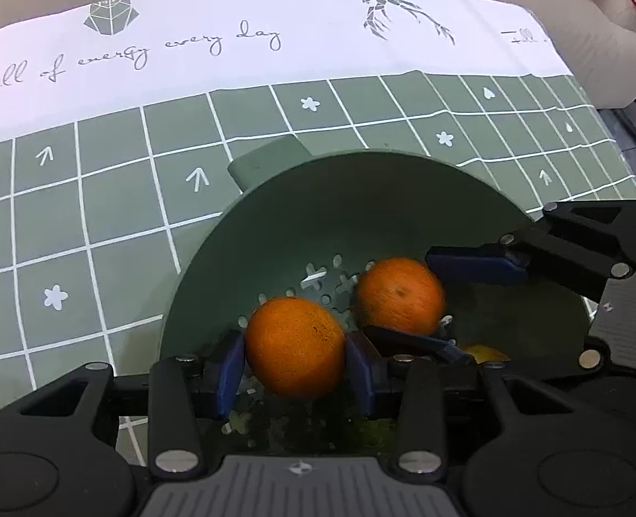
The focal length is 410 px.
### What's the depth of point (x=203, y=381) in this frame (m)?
0.103 m

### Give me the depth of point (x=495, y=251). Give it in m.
0.174 m

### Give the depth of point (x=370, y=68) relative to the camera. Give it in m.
0.318 m

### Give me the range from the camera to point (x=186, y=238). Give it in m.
0.221 m

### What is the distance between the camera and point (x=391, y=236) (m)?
0.220 m

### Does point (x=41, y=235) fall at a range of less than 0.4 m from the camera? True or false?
true

